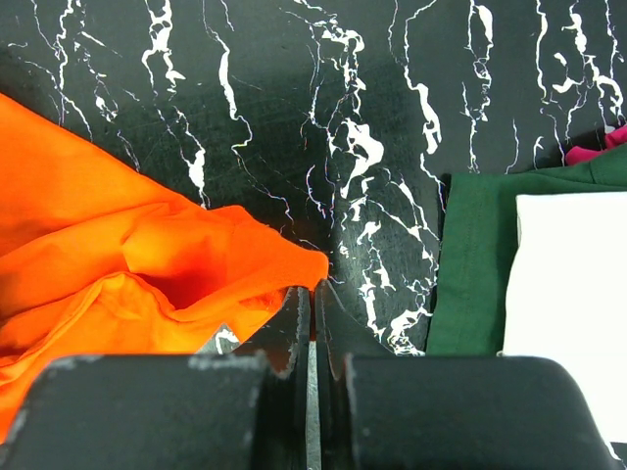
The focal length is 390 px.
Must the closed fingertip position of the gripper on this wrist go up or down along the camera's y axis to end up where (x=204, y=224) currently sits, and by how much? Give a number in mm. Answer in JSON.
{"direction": "up", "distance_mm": 29}

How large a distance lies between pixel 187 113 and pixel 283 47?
8.5cm

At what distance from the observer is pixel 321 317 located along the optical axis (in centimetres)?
10.4

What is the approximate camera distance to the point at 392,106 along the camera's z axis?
287 mm

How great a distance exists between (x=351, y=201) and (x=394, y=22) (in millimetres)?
136

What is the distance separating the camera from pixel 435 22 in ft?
0.927

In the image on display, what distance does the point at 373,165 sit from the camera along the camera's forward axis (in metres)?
0.290

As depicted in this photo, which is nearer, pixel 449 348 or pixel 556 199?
pixel 556 199

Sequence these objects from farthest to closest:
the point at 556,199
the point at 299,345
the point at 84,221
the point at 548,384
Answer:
1. the point at 84,221
2. the point at 556,199
3. the point at 299,345
4. the point at 548,384

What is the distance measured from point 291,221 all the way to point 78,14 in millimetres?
212

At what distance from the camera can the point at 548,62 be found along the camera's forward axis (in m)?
0.289

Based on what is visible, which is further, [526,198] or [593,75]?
[593,75]

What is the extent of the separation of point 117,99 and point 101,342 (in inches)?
6.89

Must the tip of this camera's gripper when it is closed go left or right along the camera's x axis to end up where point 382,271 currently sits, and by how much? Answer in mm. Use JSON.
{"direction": "right", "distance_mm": 52}

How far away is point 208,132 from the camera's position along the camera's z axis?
282 mm

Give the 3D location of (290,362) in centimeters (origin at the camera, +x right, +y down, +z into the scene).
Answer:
(-0.5, 2.3, 7.2)

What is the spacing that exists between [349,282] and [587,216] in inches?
6.50

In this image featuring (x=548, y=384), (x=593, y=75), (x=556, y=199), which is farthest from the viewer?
(x=593, y=75)

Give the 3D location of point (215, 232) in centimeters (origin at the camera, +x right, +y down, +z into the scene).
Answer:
(-6.6, -0.4, 24.8)

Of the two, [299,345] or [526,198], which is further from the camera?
[526,198]

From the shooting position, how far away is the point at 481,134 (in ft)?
0.957

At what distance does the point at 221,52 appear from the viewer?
27.8 centimetres

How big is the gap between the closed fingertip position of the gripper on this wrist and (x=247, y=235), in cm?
10.1

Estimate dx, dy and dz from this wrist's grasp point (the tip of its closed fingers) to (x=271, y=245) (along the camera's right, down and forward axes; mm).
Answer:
(-24, -16, 69)

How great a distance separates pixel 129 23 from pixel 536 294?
1.127 feet

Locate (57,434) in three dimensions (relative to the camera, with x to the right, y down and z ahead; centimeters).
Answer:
(-2.1, 1.5, 3.0)

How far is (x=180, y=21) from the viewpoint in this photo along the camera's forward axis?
0.274 metres
